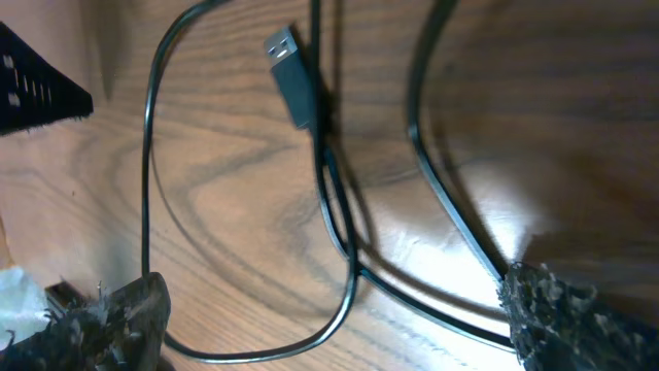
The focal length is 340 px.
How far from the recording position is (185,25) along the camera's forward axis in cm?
17.6

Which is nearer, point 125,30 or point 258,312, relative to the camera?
point 258,312

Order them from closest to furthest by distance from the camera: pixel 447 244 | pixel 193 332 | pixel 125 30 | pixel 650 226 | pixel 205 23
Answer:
1. pixel 650 226
2. pixel 447 244
3. pixel 205 23
4. pixel 125 30
5. pixel 193 332

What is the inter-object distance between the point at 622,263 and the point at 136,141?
263 mm

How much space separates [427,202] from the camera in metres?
0.11

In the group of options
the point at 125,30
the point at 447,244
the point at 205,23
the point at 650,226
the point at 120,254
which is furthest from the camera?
the point at 120,254

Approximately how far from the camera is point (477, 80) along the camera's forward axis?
0.318 ft

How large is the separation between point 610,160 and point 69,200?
0.44 meters

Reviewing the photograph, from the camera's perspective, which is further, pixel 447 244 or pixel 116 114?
pixel 116 114

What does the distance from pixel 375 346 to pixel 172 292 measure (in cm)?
17.2

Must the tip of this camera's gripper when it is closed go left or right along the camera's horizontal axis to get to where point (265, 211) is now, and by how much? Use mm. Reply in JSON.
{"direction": "left", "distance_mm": 30}

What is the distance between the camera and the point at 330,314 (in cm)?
15.0

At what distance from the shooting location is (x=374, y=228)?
0.419 feet

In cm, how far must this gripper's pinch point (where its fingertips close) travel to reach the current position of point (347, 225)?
4.3

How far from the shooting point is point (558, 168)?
0.09m

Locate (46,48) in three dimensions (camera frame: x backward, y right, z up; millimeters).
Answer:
(-310, -262, 126)

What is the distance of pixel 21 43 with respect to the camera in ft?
0.63

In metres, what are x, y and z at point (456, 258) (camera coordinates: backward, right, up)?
(-0.110, 0.043, -0.024)

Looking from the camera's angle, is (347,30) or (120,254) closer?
(347,30)

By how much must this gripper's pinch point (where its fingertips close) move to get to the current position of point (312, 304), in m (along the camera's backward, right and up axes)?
(-0.061, -0.006, -0.021)

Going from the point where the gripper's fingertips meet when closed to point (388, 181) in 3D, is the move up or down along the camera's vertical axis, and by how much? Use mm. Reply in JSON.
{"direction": "up", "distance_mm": 36}

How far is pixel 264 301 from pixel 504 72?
0.15 m

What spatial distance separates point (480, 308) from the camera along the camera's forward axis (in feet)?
0.35

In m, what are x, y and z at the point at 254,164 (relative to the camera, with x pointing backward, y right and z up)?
(-0.162, -0.035, 0.010)

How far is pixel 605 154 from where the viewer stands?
0.269ft

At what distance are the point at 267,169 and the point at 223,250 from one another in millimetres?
65
